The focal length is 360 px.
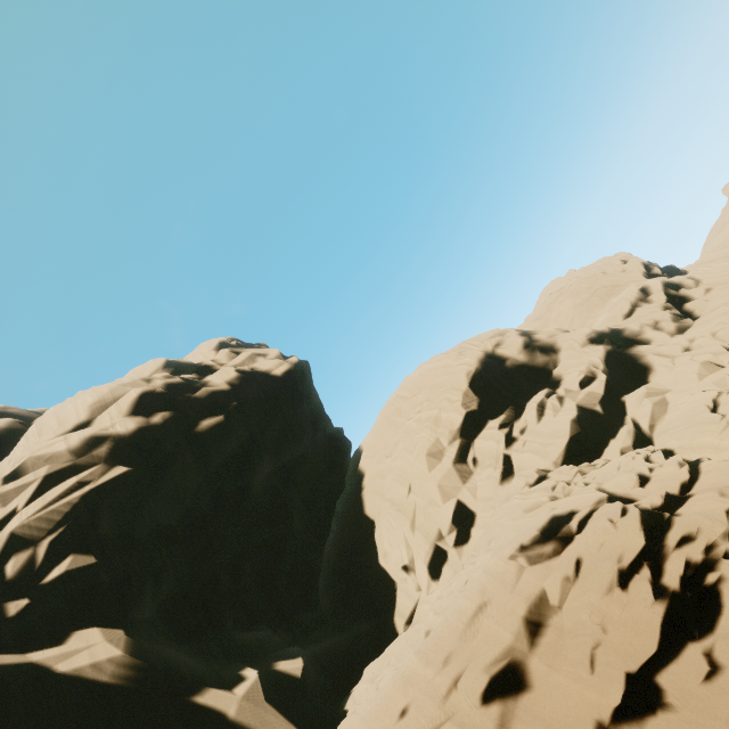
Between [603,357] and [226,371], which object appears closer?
[603,357]

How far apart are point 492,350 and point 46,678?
2580 cm

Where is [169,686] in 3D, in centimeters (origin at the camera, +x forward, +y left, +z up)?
(1288, 690, -1137)

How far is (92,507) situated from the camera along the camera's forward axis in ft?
61.6

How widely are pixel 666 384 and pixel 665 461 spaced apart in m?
10.4

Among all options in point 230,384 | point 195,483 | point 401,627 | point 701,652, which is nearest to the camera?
point 701,652

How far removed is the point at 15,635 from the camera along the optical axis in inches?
570

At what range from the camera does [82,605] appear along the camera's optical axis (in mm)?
15414

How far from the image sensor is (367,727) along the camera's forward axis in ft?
26.5

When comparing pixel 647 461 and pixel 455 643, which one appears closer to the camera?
pixel 455 643

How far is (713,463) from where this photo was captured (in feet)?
34.9

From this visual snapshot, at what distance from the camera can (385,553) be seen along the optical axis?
18.5 meters

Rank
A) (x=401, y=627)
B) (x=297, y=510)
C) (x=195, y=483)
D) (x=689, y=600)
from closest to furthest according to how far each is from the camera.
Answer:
(x=689, y=600) < (x=401, y=627) < (x=195, y=483) < (x=297, y=510)

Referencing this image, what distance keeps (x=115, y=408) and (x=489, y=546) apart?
2601 cm

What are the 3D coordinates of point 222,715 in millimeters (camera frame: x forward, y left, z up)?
(12266, 4772, -11825)

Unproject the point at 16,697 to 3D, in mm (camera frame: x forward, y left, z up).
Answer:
(12156, 11605, -11112)

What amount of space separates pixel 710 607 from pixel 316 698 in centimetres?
1332

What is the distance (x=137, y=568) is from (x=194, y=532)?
373 centimetres

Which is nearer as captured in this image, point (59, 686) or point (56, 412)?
point (59, 686)

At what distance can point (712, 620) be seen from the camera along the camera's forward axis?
25.2 feet

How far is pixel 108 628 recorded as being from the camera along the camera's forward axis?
14.7 m

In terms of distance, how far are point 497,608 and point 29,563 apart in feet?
64.8

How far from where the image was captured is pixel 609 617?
8.08 m
